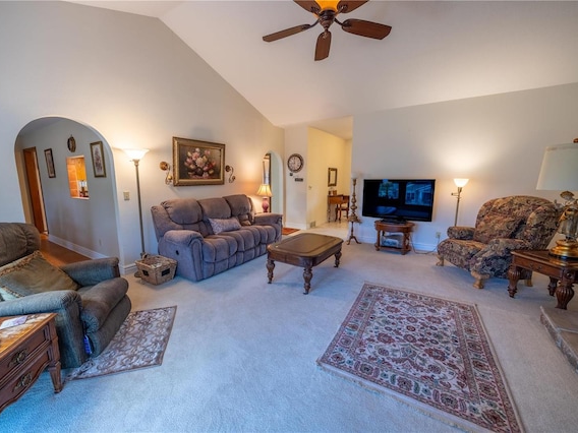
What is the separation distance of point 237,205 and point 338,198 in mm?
3668

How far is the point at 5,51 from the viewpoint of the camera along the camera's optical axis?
2.28 m

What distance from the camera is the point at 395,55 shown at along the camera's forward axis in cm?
361

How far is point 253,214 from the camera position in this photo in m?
4.97

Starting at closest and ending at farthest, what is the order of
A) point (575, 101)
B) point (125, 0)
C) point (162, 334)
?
point (162, 334) → point (125, 0) → point (575, 101)

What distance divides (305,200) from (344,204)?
179cm

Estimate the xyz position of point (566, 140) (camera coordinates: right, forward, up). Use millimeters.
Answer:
(3854, 3764, 1056)

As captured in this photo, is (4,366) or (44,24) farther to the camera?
(44,24)

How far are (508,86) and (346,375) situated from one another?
4552 millimetres

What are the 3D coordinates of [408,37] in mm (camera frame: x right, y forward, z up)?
(1496, 3309, 2262)

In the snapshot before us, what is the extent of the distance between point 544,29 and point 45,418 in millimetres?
5505

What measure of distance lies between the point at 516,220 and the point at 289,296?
2998 mm

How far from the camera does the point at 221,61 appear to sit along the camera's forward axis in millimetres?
4238

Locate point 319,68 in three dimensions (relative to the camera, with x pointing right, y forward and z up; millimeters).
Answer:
(463, 4094, 2344)

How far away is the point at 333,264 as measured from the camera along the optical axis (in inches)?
156

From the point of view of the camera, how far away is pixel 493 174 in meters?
4.24

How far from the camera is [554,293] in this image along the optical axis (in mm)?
2909

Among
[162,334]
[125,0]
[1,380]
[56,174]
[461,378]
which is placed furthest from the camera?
[56,174]

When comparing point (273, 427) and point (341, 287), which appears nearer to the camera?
point (273, 427)

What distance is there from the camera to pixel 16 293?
5.41 feet

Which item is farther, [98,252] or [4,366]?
[98,252]

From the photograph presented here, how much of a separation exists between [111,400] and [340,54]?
14.8 feet

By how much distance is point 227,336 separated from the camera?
2.14 metres
